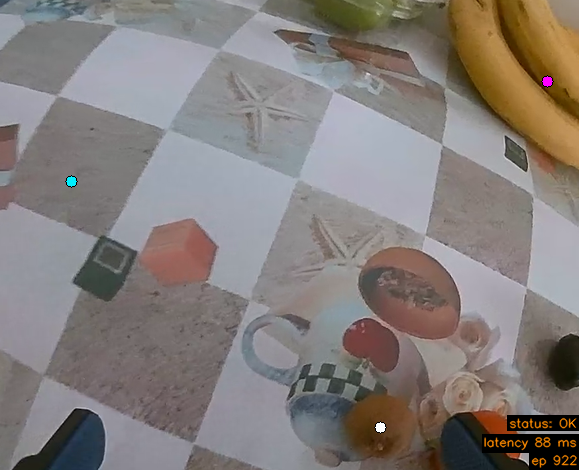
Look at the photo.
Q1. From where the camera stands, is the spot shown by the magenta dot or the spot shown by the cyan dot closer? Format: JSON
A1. {"answer": "spot shown by the cyan dot"}

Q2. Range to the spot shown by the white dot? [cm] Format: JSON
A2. {"answer_cm": 13.1}

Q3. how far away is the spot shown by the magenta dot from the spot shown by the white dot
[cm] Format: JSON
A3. {"answer_cm": 23.8}

